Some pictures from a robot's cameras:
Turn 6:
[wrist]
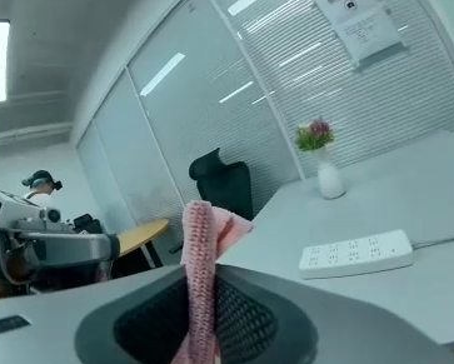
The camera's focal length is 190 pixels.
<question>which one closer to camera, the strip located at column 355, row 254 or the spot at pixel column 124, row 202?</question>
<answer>strip located at column 355, row 254</answer>
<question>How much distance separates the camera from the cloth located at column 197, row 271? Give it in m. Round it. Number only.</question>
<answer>0.1</answer>
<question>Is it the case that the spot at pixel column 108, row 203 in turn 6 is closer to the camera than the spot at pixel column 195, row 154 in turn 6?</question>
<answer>No.</answer>
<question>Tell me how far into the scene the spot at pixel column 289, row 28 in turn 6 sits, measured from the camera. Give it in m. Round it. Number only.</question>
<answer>1.0</answer>
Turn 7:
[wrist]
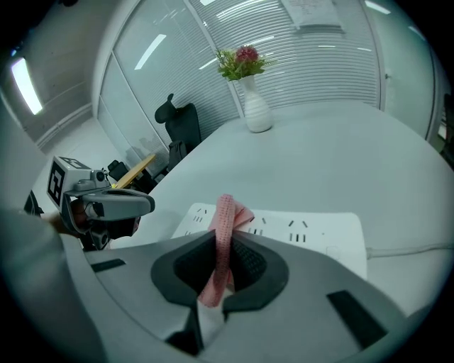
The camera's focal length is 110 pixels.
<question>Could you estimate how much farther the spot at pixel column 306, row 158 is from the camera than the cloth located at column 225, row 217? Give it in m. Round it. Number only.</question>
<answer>0.1</answer>
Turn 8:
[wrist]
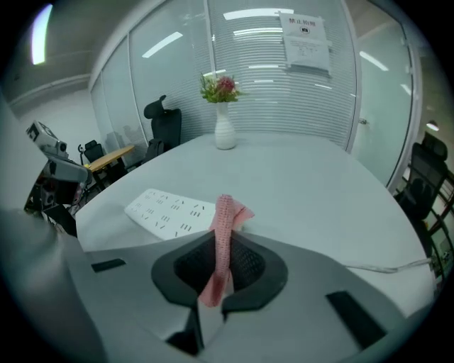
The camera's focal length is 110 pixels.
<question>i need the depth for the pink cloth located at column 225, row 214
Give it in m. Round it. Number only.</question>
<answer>0.1</answer>
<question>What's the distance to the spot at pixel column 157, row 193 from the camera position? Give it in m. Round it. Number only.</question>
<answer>0.2</answer>
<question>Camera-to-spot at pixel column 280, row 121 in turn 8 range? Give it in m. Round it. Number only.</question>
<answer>0.7</answer>
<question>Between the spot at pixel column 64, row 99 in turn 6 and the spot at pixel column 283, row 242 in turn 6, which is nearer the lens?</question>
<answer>spot at pixel column 283, row 242 in turn 6</answer>
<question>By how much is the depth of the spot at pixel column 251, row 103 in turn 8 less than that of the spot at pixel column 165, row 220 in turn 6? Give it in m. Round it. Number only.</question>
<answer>1.1</answer>
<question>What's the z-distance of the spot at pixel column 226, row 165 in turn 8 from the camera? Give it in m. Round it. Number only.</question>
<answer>0.3</answer>
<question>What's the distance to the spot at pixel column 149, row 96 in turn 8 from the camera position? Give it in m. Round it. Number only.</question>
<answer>0.9</answer>
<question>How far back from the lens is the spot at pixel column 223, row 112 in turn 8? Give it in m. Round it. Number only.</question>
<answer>0.4</answer>
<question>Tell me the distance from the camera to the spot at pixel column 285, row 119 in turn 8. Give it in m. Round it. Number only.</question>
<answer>0.7</answer>
